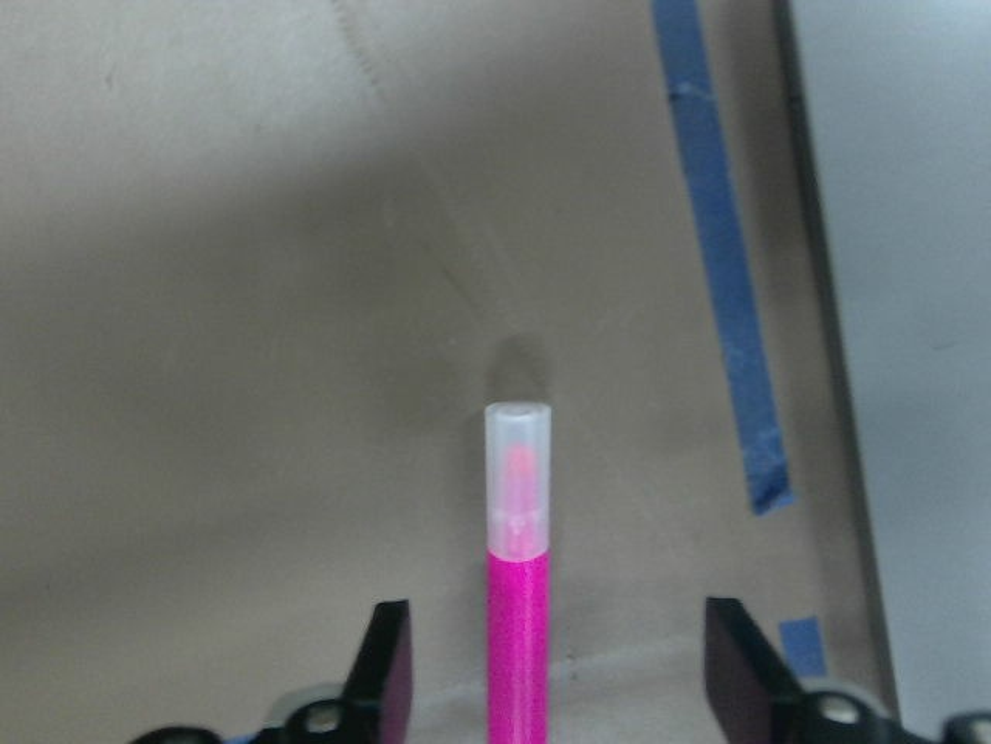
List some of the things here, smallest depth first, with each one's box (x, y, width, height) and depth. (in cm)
1. blue tape strip: [653, 0, 141, 515], 16.5 cm
2. pink highlighter: [486, 401, 65, 343], 18.0 cm
3. blue tape strip: [779, 617, 48, 60], 19.8 cm

